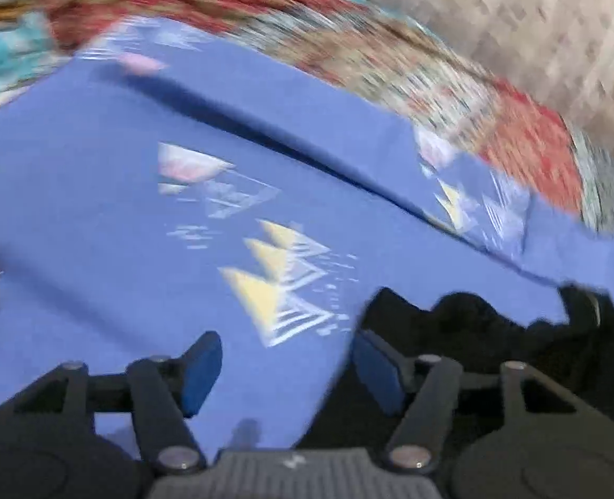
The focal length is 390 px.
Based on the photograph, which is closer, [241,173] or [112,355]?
[112,355]

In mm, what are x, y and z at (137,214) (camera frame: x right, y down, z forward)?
(-146, -30, 315)

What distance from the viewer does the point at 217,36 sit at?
0.576 meters

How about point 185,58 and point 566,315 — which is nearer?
point 566,315

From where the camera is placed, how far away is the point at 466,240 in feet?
1.587

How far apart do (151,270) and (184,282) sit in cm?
2.7

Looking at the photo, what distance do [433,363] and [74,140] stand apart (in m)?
0.415

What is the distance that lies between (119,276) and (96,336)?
0.055 metres

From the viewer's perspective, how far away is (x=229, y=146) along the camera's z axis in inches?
17.93

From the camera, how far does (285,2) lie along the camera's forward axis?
0.642 metres

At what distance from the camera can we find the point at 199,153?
1.387 ft

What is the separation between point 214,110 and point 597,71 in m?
1.347

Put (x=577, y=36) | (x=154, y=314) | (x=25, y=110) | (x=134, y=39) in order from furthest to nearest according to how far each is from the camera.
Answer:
(x=577, y=36), (x=134, y=39), (x=25, y=110), (x=154, y=314)

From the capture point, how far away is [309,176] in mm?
463

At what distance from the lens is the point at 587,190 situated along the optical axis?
649 mm

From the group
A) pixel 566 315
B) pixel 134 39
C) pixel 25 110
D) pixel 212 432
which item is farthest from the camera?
pixel 134 39

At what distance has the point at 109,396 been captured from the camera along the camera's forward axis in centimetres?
8.1

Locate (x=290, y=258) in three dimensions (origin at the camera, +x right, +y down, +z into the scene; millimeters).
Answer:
(-14, 8, 339)

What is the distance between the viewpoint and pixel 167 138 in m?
0.429

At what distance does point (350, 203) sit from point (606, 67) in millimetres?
1293

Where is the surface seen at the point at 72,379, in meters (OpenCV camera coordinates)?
(-0.057, 0.032, 0.079)

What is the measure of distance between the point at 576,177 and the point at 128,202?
0.772 meters

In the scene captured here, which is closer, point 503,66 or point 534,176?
point 534,176
